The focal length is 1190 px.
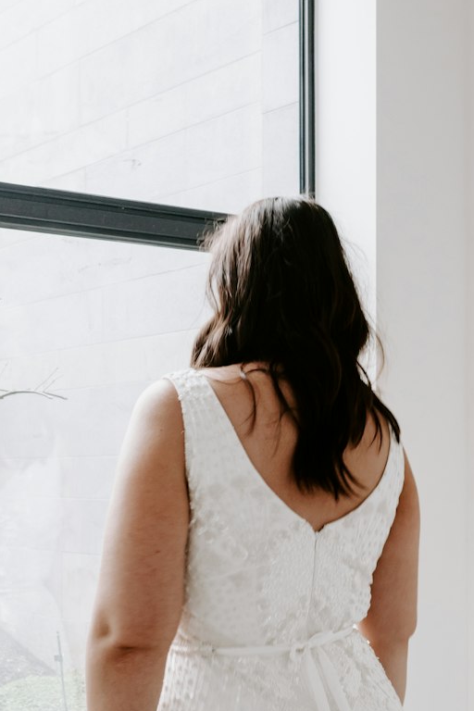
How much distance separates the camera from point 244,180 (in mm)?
2265

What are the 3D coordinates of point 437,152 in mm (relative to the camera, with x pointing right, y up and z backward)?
(371, 374, -2248)

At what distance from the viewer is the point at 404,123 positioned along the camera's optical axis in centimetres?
220

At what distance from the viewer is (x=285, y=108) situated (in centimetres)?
233

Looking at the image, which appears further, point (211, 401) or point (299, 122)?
point (299, 122)

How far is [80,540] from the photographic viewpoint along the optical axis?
6.50 feet

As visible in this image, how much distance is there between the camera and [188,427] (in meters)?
1.42

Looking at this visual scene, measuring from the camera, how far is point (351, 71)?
224cm

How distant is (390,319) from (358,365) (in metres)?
0.60

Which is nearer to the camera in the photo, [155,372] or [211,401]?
[211,401]

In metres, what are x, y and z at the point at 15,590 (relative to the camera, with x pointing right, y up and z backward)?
(-0.36, -0.38, -1.91)

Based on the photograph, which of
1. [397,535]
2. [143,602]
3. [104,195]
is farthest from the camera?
[104,195]

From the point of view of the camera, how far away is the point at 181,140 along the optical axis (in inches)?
85.5

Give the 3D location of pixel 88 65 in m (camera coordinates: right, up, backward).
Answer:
(-0.25, 0.49, -2.06)

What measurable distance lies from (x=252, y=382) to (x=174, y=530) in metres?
0.21

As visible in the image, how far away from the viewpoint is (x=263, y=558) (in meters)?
1.44

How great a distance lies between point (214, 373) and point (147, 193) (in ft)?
2.35

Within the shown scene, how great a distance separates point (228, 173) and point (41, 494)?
71 cm

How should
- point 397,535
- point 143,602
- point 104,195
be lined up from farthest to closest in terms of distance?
point 104,195 > point 397,535 > point 143,602

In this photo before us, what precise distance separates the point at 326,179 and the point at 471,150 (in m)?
0.28

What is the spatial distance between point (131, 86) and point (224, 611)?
3.41 feet

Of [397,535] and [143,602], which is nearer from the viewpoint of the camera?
[143,602]

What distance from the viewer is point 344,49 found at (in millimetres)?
2262
